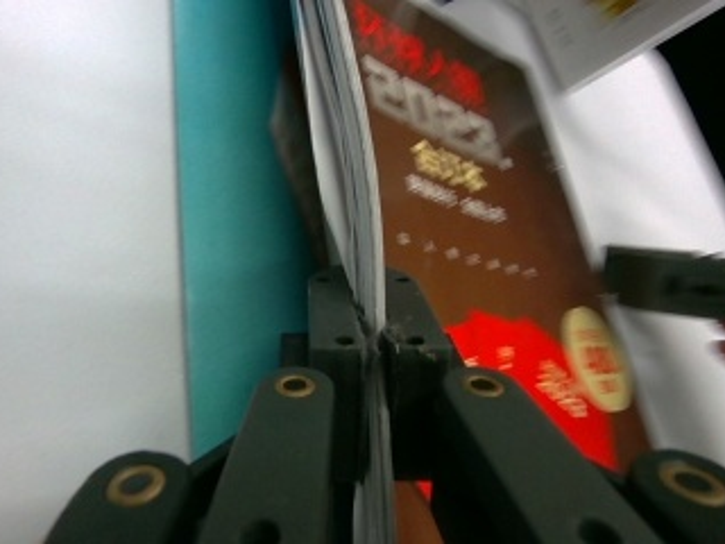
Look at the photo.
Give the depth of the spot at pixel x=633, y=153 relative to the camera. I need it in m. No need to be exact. ~0.41 m
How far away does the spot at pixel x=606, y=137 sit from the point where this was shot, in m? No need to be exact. ~0.37 m
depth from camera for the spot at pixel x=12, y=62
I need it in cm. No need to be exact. ~9 cm
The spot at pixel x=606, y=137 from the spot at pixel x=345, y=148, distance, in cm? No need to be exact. ~33 cm
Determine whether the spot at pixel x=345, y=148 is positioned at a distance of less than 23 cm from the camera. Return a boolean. true
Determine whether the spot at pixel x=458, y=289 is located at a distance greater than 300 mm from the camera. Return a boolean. false
